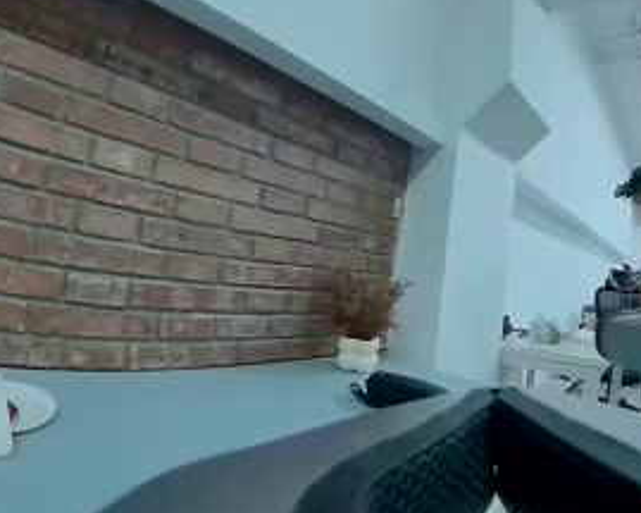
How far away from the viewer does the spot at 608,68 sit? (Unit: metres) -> 2.236 metres
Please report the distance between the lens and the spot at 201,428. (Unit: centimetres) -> 55.9 centimetres
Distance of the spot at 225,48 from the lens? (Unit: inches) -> 30.7 inches
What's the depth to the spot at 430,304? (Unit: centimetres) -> 104.7 centimetres
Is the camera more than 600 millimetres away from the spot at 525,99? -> yes
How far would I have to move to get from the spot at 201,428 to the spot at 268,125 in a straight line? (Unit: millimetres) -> 637 millimetres
